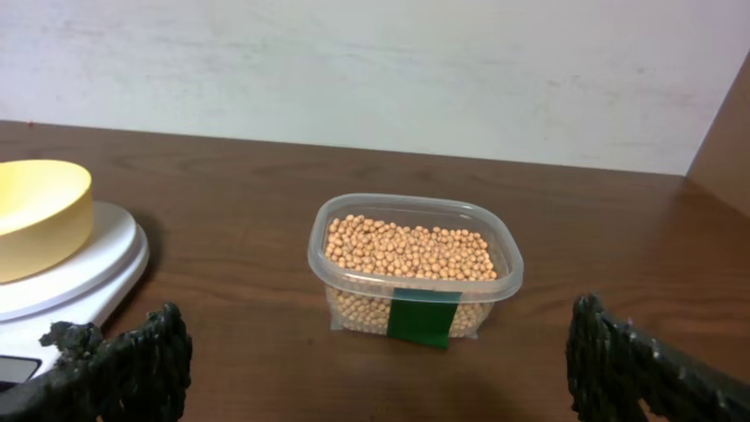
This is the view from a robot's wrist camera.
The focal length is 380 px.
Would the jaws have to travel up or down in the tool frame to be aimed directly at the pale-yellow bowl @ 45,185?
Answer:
down
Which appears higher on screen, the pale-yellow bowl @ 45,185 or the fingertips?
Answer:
the pale-yellow bowl @ 45,185
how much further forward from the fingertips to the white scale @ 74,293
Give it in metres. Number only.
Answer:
0.143
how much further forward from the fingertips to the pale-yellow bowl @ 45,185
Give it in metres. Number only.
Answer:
0.223
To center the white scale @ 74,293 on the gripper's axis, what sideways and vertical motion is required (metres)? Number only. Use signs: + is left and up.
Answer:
[0.210, -0.093]
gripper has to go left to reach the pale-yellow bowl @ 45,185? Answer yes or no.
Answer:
yes
